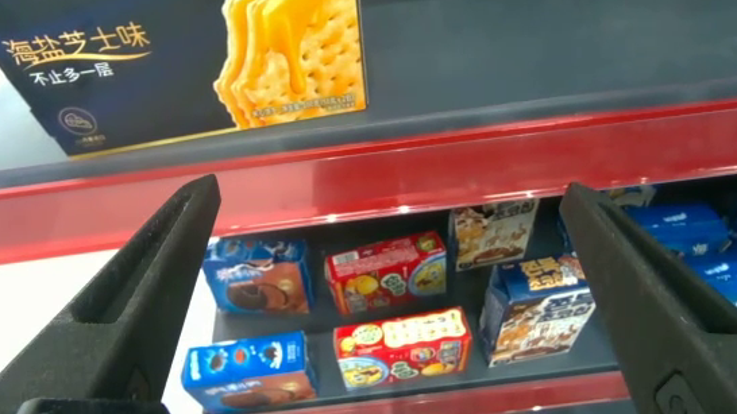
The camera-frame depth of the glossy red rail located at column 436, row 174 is 0.229 metres.
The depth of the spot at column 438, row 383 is 0.499 metres.
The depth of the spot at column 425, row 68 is 0.255 metres.
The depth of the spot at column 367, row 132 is 0.224 metres.
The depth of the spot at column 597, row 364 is 0.505 metres.
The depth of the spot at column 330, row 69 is 0.213 metres.
